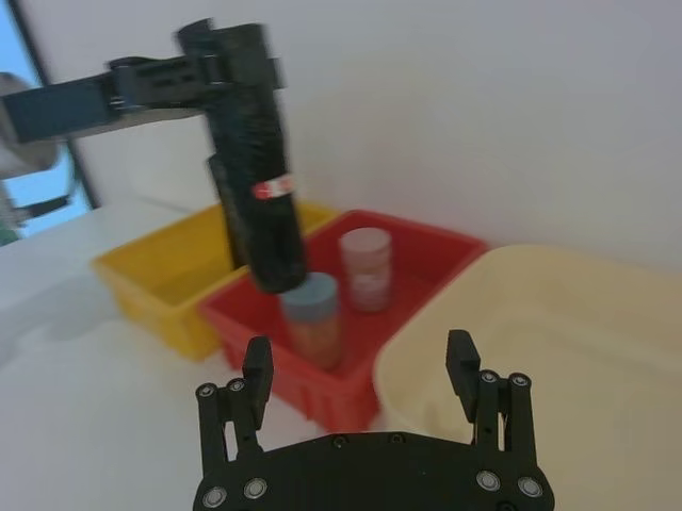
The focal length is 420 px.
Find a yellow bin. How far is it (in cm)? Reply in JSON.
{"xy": [157, 276], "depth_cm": 52.6}
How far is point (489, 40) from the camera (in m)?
0.366
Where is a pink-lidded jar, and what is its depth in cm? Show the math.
Pixel: (366, 247)
Opposite edges: (365, 228), (365, 311)
Size in pixels = 311 - 228 = 83 px
Physical size: about 8.9 cm
Distance = focal length * physical size / size in pixels = 420 * 8.9 / 83 = 45.0 cm
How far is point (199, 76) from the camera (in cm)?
20.8
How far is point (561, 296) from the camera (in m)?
0.406
